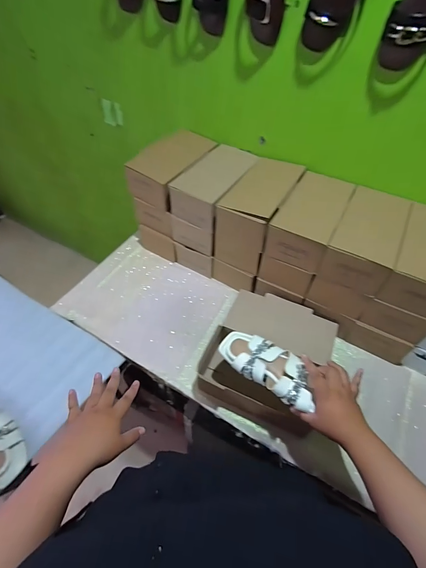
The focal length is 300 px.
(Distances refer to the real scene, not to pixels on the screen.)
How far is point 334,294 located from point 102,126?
1786 millimetres

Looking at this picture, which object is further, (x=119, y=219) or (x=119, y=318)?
(x=119, y=219)

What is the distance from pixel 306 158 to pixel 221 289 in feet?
1.47

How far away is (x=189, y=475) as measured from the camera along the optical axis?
0.39 meters

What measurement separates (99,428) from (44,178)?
2058 mm

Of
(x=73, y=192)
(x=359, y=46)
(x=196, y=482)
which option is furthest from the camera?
(x=73, y=192)

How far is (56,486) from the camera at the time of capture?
0.40 meters

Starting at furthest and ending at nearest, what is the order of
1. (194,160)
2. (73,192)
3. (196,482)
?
(73,192)
(194,160)
(196,482)

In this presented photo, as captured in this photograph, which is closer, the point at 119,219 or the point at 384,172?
the point at 384,172

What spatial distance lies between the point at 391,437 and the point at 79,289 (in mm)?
933

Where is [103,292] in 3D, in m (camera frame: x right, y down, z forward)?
(-0.338, 0.028, 0.924)

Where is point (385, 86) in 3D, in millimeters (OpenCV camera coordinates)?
(369, -423, 641)

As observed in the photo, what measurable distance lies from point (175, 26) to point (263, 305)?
0.78 metres

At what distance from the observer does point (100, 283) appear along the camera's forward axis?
3.105 ft

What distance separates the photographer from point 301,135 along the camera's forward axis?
2.630 ft

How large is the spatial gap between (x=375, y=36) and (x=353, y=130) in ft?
0.59

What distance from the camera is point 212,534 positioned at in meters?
0.26

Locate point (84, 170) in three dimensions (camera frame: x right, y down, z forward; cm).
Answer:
(-85.3, -75.2, 198.9)

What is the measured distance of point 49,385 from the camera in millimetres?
730

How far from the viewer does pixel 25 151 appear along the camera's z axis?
1894 mm

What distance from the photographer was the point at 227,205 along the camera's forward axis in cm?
74.6

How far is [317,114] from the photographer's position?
29.38 inches

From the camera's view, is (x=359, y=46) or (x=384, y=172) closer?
(x=359, y=46)
